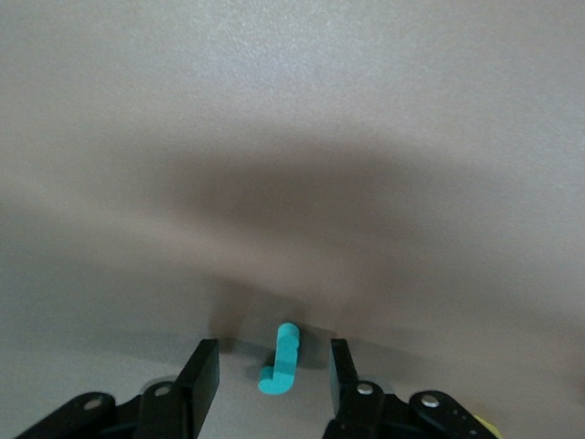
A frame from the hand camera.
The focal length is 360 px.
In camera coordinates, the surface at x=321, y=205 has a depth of 14 cm.
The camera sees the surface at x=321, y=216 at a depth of 14 cm.
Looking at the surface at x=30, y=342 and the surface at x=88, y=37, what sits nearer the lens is the surface at x=88, y=37.
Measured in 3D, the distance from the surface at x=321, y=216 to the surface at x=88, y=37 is 10 cm.
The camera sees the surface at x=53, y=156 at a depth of 13 cm.
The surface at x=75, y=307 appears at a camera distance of 15 cm.
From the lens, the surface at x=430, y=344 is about 16 cm away.
